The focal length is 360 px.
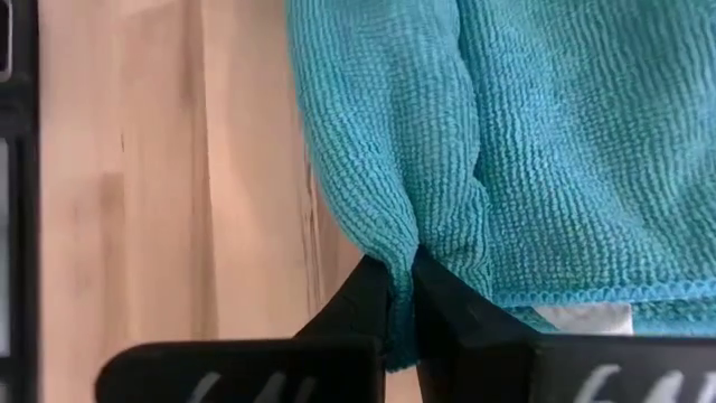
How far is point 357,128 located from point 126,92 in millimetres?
100

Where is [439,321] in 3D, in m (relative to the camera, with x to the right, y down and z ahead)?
(0.014, 0.022, 0.067)

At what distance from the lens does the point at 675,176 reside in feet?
0.312

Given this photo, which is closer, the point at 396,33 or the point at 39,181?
the point at 396,33

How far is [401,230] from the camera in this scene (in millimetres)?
96

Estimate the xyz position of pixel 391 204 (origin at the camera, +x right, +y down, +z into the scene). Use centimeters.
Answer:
(0.8, 0.0, 9.8)

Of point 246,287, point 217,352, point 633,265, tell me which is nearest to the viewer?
point 217,352

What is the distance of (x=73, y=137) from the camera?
14.7 cm

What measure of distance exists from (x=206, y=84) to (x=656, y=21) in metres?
0.140

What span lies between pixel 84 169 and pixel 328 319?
0.137 metres

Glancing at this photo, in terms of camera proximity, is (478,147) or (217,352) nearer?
(217,352)

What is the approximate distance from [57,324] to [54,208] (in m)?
0.047

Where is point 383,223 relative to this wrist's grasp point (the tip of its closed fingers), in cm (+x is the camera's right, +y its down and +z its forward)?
(-0.5, -1.3, -1.3)

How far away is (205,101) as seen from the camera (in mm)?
131

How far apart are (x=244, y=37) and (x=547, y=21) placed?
99 mm

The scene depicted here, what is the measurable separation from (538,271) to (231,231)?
0.323 ft

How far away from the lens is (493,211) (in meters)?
0.104

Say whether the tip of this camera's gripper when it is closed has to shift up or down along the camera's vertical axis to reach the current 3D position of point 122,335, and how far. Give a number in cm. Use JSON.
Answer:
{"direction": "down", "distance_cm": 3.2}

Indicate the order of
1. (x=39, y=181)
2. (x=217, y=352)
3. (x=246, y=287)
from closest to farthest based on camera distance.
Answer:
(x=217, y=352), (x=246, y=287), (x=39, y=181)

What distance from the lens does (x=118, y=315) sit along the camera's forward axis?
140 mm

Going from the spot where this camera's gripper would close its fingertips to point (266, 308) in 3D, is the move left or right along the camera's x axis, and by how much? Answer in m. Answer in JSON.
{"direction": "left", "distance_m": 0.042}

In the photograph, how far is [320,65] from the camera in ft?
0.349

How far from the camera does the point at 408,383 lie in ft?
0.359

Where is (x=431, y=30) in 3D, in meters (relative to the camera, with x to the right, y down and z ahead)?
(0.020, -0.049, 0.104)

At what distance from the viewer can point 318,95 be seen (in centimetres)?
10.4

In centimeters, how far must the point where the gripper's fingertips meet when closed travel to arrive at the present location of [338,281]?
2.1

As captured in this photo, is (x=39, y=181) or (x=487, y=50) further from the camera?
(x=39, y=181)
